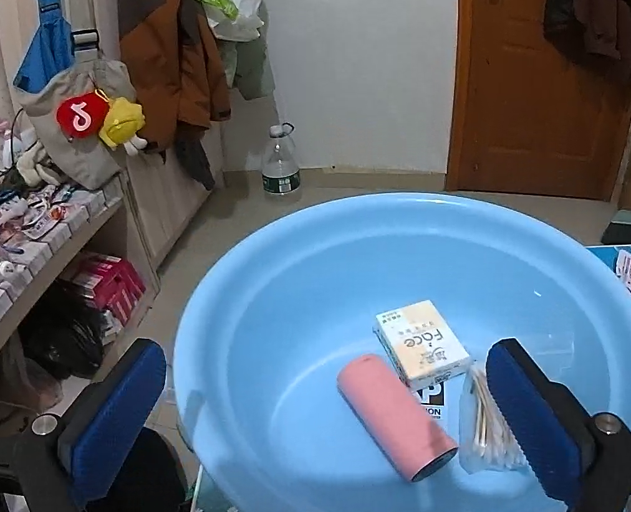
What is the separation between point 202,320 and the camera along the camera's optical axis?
19.6cm

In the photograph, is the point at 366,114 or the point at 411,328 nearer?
the point at 411,328

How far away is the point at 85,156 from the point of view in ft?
2.57

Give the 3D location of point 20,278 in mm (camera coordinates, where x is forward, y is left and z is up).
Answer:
(599, 589, -57)

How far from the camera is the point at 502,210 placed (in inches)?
10.53

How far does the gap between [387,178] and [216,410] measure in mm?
1610

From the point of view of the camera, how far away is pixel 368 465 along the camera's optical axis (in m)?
0.21

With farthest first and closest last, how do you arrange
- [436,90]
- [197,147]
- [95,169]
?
[436,90] → [197,147] → [95,169]

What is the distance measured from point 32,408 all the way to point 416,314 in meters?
0.98

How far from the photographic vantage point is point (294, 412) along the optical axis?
0.25 meters

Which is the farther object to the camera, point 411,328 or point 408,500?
point 411,328

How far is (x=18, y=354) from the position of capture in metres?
0.70

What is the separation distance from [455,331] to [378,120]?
140.6 cm

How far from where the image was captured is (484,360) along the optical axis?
0.860ft

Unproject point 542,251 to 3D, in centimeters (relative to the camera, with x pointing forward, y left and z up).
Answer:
(24.4, -16.4, 0.1)

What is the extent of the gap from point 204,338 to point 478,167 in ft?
5.41

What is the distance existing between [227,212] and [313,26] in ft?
2.80

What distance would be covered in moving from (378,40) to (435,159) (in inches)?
22.95

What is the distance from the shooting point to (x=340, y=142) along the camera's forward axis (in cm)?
161.6

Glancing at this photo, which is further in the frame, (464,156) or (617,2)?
(464,156)

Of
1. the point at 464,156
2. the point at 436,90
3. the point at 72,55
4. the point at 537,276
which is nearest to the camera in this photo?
the point at 537,276

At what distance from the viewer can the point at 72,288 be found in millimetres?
897

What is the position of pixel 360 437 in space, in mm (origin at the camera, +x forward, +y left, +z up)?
(230, -28, -119)
